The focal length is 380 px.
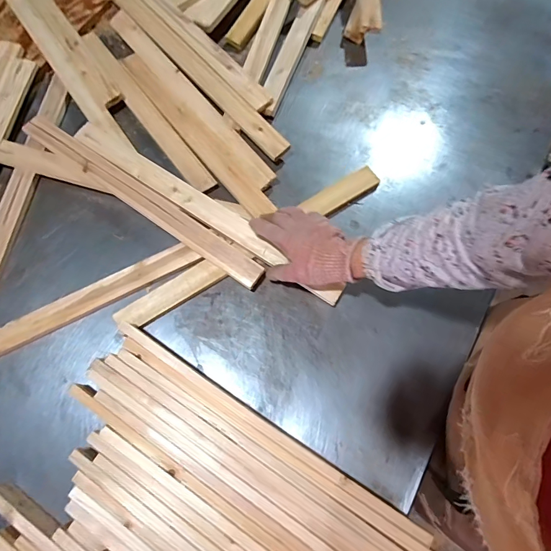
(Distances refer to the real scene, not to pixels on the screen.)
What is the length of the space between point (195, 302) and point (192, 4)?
650 millimetres

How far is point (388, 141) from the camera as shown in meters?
0.701

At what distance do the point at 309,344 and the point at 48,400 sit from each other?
39.5 centimetres

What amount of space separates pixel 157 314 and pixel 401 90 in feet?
2.053

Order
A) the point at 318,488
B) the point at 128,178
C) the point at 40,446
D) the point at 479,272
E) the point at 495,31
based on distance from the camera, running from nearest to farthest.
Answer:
the point at 479,272 → the point at 318,488 → the point at 40,446 → the point at 128,178 → the point at 495,31

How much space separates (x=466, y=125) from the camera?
2.315 feet

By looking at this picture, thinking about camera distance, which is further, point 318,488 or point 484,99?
point 484,99

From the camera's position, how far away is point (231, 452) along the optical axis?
0.494 meters

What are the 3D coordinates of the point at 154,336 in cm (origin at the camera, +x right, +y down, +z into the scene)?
(-18.4, 9.3, 57.0)

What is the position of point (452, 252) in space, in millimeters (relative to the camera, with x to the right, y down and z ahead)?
(190, -24, 402)

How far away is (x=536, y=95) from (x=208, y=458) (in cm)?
86.3

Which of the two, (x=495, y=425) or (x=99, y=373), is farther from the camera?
(x=99, y=373)

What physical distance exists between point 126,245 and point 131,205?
0.068 m

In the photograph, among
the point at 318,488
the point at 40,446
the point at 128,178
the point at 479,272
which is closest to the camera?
the point at 479,272

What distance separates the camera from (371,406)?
54.7 centimetres

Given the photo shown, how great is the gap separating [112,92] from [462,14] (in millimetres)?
731

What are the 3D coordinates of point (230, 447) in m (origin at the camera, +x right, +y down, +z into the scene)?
(-0.059, 0.226, 0.496)

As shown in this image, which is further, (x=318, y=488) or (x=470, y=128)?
(x=470, y=128)

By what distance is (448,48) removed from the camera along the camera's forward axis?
0.762 meters

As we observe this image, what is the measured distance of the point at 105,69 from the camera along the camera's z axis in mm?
706

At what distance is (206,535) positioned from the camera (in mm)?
461

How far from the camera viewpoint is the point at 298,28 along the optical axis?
76.1 cm

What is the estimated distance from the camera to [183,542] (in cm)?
45.8
